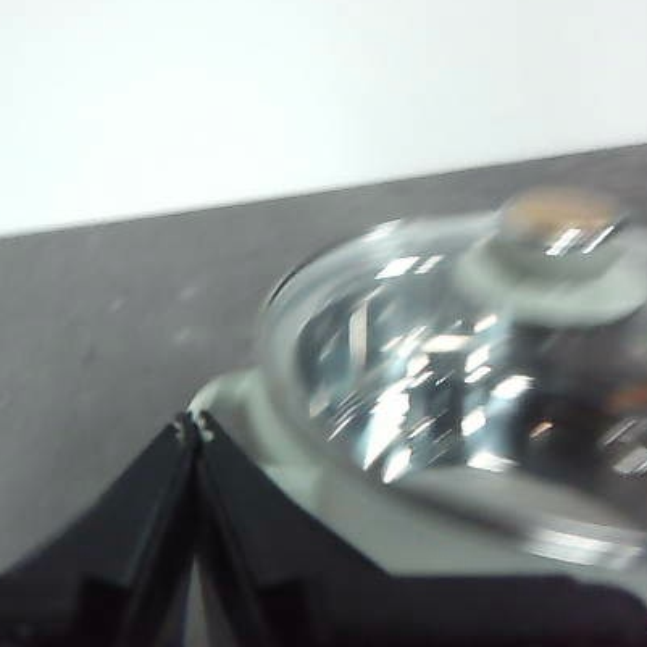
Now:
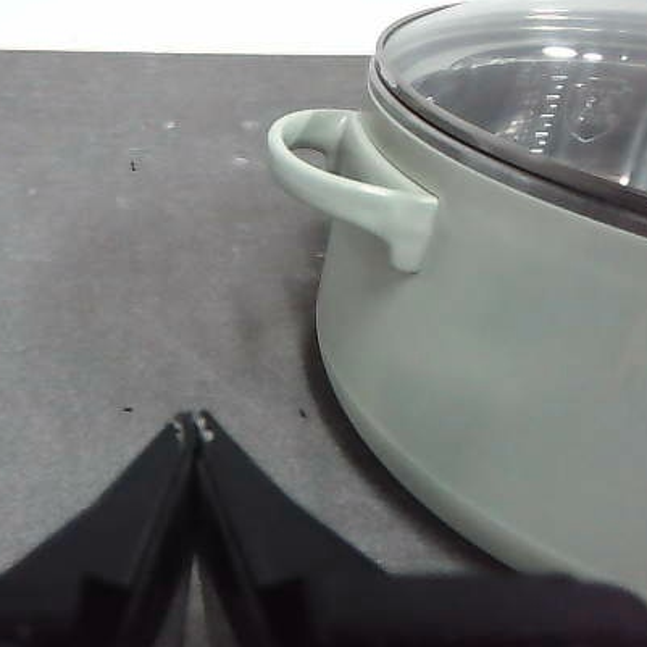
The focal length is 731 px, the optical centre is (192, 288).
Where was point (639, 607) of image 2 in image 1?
on the gripper
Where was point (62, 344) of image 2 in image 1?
hidden
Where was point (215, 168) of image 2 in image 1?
[159, 349]
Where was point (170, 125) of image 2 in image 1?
[115, 304]
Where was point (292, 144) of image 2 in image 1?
hidden
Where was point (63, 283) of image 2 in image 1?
[39, 499]
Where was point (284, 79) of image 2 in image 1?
[212, 236]
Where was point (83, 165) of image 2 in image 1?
[43, 364]
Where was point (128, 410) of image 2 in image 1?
hidden
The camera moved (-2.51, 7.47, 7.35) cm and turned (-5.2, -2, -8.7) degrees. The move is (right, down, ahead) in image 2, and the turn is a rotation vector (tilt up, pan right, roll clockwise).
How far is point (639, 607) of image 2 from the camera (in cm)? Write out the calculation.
In image 1: it moves with the camera, so can't triangulate
Estimated depth ≈ 5.5 cm
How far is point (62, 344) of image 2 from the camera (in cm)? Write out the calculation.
In image 1: hidden, so can't triangulate
Estimated depth ≈ 33.5 cm
